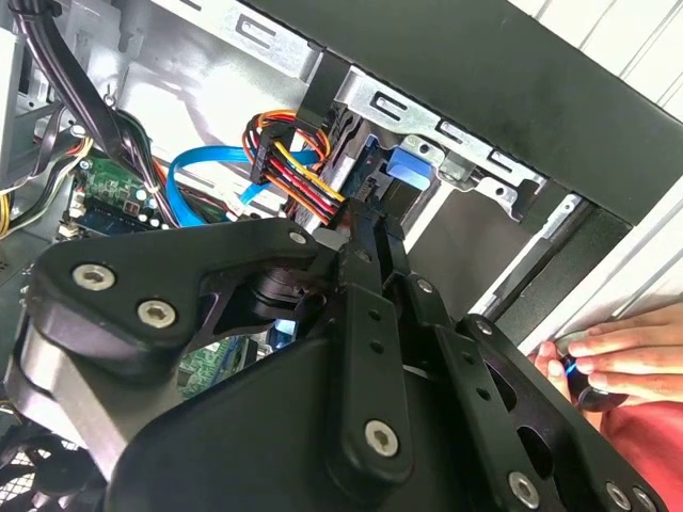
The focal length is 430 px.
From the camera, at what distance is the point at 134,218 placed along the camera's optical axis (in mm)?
318

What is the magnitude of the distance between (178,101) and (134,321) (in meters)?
0.27

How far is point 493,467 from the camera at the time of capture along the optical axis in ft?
0.22

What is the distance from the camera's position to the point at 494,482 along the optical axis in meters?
0.06

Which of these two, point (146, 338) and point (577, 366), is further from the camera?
point (577, 366)

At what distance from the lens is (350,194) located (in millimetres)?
176

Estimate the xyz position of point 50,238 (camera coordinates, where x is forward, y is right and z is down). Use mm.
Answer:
(344, -237, -13)

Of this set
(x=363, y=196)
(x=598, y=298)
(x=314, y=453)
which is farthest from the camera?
(x=598, y=298)

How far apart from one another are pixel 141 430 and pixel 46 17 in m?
0.17

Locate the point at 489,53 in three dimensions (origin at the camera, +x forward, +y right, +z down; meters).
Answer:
(0.128, 0.046, -0.061)

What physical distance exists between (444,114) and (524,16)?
0.04 metres

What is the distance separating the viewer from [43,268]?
2.61 inches

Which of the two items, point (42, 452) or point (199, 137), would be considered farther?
point (42, 452)

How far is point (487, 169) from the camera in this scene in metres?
0.15

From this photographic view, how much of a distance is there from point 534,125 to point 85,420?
0.476ft

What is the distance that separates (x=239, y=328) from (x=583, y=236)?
0.430 ft

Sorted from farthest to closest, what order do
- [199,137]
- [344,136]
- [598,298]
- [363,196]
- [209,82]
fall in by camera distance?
[598,298] > [199,137] > [209,82] > [344,136] > [363,196]

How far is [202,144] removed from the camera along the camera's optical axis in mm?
315

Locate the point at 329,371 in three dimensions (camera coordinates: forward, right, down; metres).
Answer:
(0.079, -0.002, 0.022)

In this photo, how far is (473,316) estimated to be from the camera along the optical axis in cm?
12.5

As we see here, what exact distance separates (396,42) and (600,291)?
1.190 feet

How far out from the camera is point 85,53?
226mm
